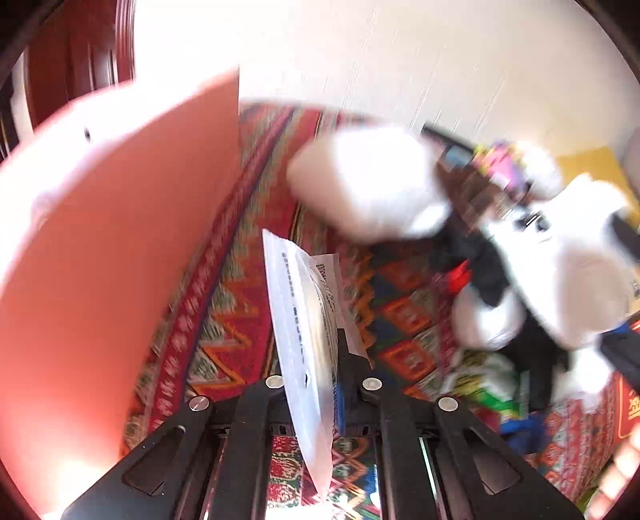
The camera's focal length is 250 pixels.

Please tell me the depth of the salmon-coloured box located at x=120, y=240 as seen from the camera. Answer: 4in.
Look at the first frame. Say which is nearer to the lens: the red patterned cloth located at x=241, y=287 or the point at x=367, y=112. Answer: The red patterned cloth located at x=241, y=287.
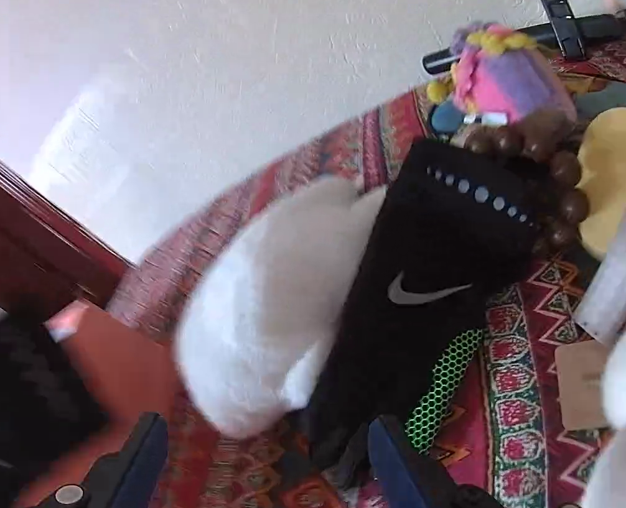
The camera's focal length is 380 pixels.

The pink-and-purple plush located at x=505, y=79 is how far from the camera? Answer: 8in.
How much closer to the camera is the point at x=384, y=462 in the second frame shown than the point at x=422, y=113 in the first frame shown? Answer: 17in.
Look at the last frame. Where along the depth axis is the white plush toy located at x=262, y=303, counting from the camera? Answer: 8in.
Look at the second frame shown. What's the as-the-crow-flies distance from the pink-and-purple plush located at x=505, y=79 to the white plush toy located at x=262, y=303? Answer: 8in.
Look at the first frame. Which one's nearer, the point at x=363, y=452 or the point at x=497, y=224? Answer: The point at x=363, y=452.
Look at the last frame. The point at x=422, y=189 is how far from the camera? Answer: 8in.
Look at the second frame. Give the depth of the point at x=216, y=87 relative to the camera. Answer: 21in.
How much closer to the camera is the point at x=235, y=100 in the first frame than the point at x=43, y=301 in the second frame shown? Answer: 44in.
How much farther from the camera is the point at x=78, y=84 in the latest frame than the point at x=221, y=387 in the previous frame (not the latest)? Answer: 14in.
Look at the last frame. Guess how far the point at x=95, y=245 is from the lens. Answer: 33in.
